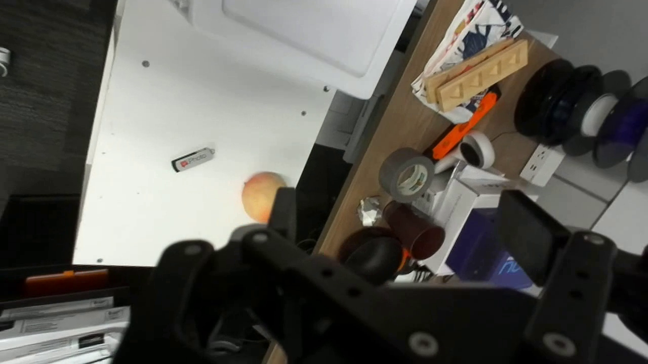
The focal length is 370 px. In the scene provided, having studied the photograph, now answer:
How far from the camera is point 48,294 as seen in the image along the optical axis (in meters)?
0.927

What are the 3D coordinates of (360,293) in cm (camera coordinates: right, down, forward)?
(0.8, 2.5, 8.3)

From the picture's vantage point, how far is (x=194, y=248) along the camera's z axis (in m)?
0.105

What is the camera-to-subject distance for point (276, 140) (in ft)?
1.872

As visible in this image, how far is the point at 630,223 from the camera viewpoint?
90.5 cm

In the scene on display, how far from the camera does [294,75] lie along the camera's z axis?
0.533 metres

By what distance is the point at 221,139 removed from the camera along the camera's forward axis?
1.747ft

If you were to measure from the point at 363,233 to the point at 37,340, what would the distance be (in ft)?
2.442

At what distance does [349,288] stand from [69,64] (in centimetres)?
128.4

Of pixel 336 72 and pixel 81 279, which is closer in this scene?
pixel 336 72

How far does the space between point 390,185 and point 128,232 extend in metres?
0.499

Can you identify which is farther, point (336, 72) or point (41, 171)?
point (41, 171)

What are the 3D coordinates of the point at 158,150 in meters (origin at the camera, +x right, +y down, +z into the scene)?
(-0.226, -0.045, 0.501)

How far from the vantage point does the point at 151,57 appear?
44.5 centimetres

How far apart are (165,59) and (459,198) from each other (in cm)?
61.7

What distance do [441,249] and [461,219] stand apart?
9.3 centimetres

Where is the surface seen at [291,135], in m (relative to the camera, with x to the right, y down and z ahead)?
(-0.053, -0.076, 0.577)

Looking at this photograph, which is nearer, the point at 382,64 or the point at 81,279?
the point at 382,64

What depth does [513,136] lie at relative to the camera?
94.5 cm

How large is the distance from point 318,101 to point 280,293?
0.495 metres

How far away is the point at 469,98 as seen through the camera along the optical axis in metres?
0.759

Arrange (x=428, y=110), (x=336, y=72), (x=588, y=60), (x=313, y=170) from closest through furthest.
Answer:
1. (x=336, y=72)
2. (x=428, y=110)
3. (x=588, y=60)
4. (x=313, y=170)

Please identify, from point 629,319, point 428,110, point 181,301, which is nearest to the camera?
point 181,301
